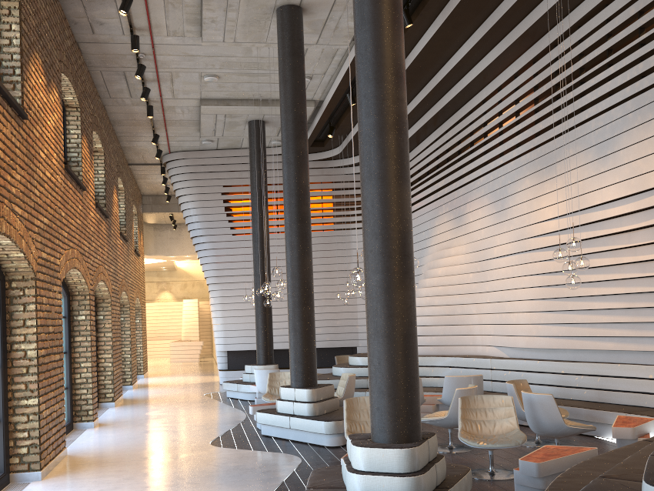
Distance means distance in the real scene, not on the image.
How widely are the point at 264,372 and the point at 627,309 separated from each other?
20.7 ft

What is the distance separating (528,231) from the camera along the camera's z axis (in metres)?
10.1

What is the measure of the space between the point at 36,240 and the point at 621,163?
6643 mm

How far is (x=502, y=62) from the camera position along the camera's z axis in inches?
419

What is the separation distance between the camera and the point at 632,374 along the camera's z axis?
8.64 m

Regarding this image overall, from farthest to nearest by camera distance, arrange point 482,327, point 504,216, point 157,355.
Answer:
point 157,355 → point 482,327 → point 504,216

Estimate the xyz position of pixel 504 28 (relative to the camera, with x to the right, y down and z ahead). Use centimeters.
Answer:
(246, -301, 984)

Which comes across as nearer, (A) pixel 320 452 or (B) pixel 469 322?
(A) pixel 320 452

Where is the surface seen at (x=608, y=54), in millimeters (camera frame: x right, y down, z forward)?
(3327, -2245, 8368)

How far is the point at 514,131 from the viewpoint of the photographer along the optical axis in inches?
414

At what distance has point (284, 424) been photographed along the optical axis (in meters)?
9.01

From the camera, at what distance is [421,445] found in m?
4.76

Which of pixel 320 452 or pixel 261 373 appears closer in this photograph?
pixel 320 452

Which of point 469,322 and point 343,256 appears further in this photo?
point 343,256

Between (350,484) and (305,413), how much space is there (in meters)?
4.18

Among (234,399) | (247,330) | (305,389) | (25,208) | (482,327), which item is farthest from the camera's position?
(247,330)

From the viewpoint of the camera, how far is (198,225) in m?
17.8

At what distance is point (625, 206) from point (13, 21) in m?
6.99

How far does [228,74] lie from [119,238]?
5463 millimetres

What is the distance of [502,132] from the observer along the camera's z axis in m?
11.2

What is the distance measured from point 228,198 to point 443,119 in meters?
6.55

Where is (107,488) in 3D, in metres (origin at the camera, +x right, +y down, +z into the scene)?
(-2.22, 2.45, 6.61)

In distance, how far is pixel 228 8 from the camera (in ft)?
31.8
